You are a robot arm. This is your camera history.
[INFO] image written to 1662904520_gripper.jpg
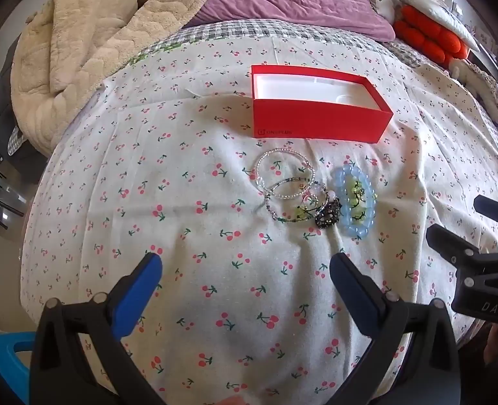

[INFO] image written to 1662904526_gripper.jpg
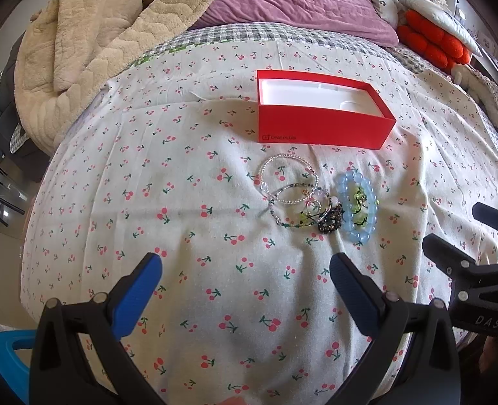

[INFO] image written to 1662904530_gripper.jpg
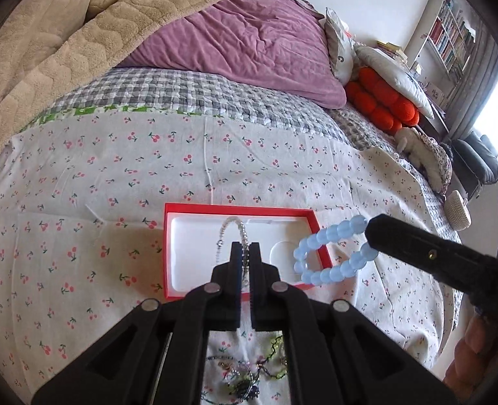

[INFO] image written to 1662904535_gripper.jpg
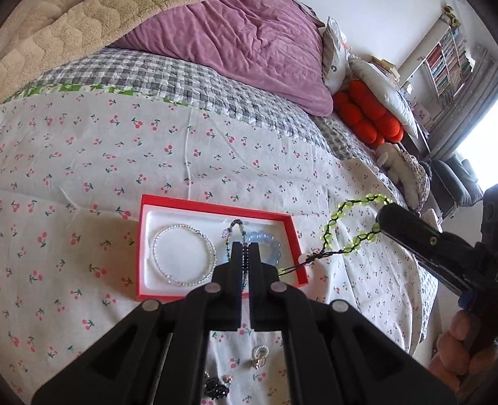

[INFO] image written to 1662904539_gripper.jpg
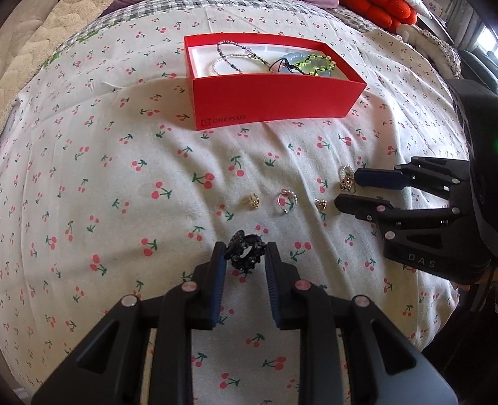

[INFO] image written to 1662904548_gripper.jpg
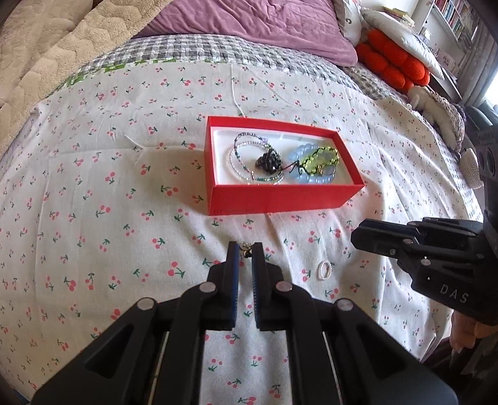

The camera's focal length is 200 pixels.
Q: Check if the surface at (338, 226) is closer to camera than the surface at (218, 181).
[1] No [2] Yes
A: [1]
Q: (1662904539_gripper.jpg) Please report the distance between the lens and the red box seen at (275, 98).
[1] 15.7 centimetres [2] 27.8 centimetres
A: [1]
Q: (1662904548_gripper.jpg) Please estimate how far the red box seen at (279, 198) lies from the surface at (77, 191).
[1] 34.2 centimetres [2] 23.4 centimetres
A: [2]
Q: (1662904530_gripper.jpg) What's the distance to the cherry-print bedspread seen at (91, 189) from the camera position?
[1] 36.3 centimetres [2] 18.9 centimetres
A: [2]
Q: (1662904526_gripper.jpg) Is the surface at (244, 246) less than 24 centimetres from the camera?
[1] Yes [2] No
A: [1]
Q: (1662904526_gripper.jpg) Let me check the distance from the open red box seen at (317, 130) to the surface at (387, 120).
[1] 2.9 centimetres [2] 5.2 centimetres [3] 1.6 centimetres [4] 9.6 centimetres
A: [4]
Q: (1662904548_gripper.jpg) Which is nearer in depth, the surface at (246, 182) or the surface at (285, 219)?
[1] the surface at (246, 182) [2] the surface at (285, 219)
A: [1]
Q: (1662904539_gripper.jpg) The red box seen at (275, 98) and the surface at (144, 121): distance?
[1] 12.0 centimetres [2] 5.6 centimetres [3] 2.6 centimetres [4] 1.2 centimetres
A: [1]
